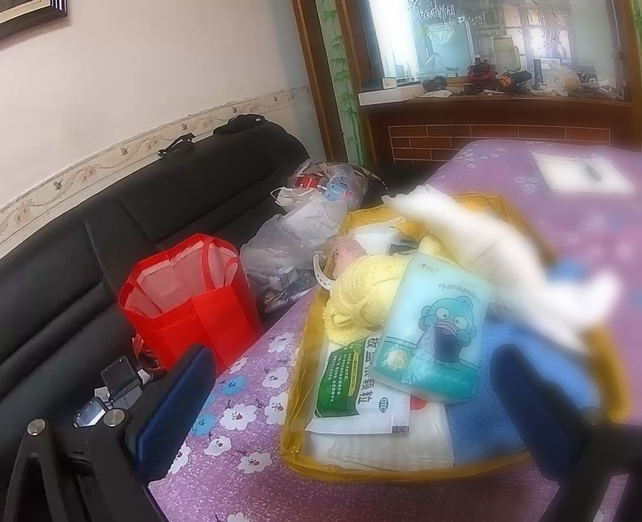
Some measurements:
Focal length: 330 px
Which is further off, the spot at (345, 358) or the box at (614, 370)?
The spot at (345, 358)
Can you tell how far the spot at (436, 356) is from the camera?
About 0.152 m
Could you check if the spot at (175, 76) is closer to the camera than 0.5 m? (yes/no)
No
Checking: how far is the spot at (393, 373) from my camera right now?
About 0.153 m
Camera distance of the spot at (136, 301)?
About 0.550 m
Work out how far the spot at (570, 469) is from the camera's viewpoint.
About 0.047 m
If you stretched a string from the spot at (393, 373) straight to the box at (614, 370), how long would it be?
About 0.128 m
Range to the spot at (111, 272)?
About 0.812 m
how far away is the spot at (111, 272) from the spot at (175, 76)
About 0.876 m
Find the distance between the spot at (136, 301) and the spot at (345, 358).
About 0.508 m
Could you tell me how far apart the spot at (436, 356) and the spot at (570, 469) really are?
About 0.105 m
